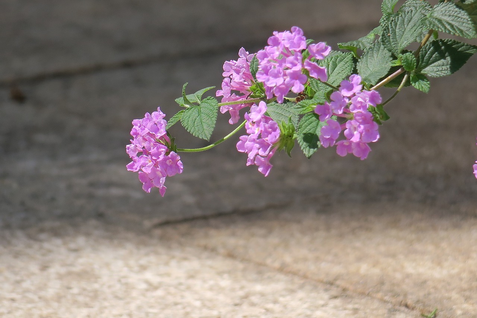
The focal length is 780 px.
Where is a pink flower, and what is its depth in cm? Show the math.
Location: (152, 151)
Edges: (146, 112), (162, 195)
Size in pixels = sqrt((162 - 146)^2 + (195 - 112)^2) = 85 px
Physical size: about 3.0 cm
Distance from the camera = focal length * physical size / size in pixels = 780 * 3.0 / 85 = 27.5 cm
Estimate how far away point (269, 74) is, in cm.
26.1
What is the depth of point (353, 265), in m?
0.398
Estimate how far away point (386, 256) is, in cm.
40.5
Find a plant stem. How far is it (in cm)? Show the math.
Location: (214, 143)
Edges: (177, 151), (246, 122)
Size in pixels = sqrt((246 - 177)^2 + (151 - 122)^2) = 75 px
Physical size: about 2.7 cm
Distance from the camera = focal length * physical size / size in pixels = 780 * 2.7 / 75 = 28.1 cm
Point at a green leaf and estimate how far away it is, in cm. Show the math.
Location: (403, 28)
Edges: (387, 48), (424, 1)
Size in pixels = sqrt((424 - 387)^2 + (48 - 1)^2) = 60 px
Physical size: about 2.2 cm
Distance from the camera = focal length * physical size / size in pixels = 780 * 2.2 / 60 = 28.6 cm
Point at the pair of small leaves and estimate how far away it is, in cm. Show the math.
Location: (196, 113)
Edges: (186, 83), (202, 138)
Size in pixels = sqrt((202 - 186)^2 + (138 - 83)^2) = 57 px
Physical size: about 2.1 cm
Distance from the camera = focal length * physical size / size in pixels = 780 * 2.1 / 57 = 28.7 cm
